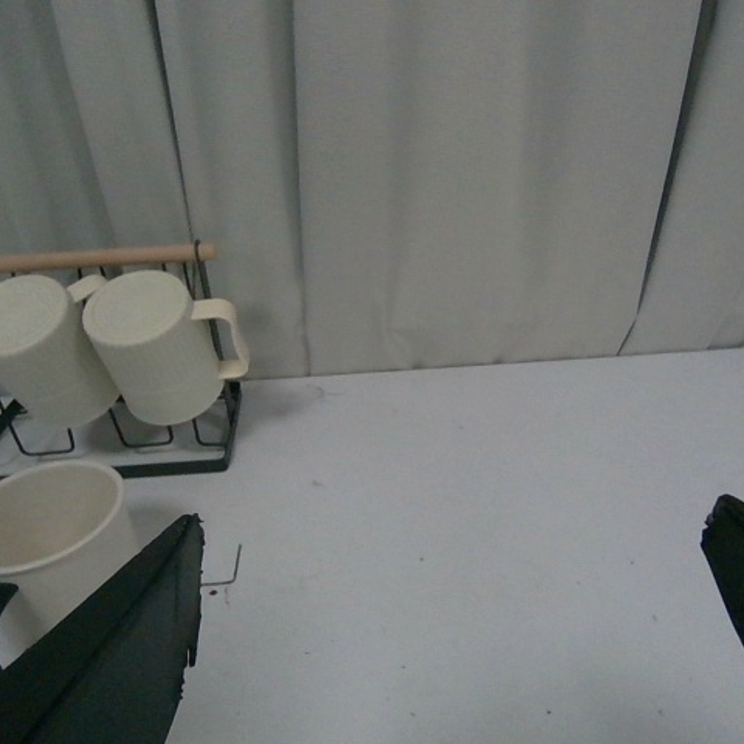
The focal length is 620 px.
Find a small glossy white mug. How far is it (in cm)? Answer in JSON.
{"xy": [48, 530], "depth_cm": 40.6}
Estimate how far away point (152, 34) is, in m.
0.44
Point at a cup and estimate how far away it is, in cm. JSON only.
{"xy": [146, 329], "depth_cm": 42.1}
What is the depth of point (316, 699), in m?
0.35
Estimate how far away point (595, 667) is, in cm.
35.9
